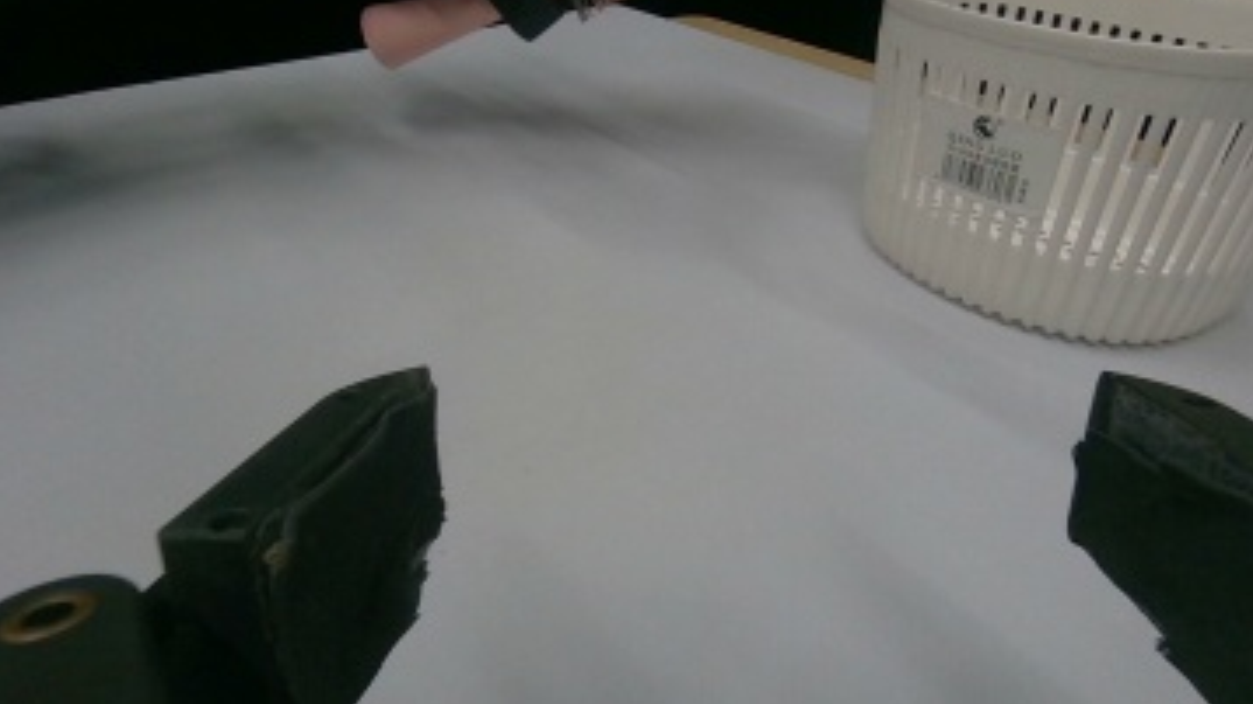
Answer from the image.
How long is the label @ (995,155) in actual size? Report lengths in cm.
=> 4.7cm
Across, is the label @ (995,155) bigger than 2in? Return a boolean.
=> false
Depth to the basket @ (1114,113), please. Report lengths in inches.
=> 8.6in
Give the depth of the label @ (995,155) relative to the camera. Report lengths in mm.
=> 246mm
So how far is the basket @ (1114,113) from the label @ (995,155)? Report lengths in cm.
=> 3.6cm
